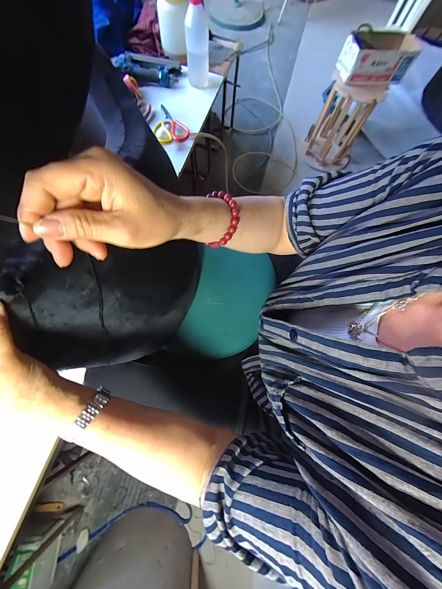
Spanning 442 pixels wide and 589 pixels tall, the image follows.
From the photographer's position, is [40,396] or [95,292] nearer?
[40,396]

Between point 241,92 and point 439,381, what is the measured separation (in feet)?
5.330

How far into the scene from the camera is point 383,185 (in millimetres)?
211

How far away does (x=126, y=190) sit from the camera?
0.493 ft

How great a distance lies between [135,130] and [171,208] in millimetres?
200

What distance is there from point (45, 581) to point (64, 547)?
0.086 metres

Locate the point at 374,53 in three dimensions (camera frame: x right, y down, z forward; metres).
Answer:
(0.517, -0.811, 0.719)

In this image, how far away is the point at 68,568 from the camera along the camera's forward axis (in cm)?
63.9

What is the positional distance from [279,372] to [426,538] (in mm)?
150

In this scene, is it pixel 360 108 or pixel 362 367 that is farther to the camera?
pixel 360 108

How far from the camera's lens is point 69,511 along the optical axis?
2.237 feet

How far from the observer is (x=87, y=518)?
2.250 ft

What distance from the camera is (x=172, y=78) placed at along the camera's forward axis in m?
0.681

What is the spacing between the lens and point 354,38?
0.725 m

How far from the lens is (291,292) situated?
28.2cm

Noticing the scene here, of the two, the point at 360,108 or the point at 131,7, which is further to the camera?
the point at 360,108

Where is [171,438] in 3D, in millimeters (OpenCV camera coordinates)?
(-56, 164, 243)

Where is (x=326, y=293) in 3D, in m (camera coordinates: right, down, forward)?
(0.112, -0.001, 0.228)

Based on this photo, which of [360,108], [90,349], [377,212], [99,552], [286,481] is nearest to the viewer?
[286,481]

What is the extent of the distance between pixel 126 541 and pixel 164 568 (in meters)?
0.117

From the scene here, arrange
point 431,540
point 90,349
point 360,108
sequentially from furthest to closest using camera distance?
point 360,108 → point 90,349 → point 431,540

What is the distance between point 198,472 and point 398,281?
10.74 inches

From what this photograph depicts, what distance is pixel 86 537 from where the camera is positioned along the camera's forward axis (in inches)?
25.86
